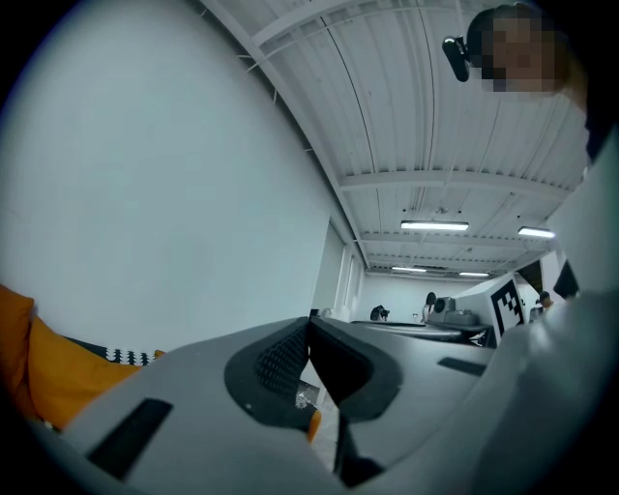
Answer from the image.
(1) Camera-to-spot at [265, 264] range?
Solution: 1.1m
(2) Camera-to-spot at [316, 169] range?
Solution: 1.8m
(3) Camera-to-spot at [382, 245] range?
Solution: 4.0m
(4) Camera-to-spot at [390, 169] range?
Solution: 1.7m
(5) Camera-to-spot at [266, 272] range?
Solution: 1.1m
(6) Camera-to-spot at [412, 232] range?
Solution: 2.9m
(7) How far are the spot at [350, 194] and the spot at [390, 169] from each other?
Solution: 0.8m
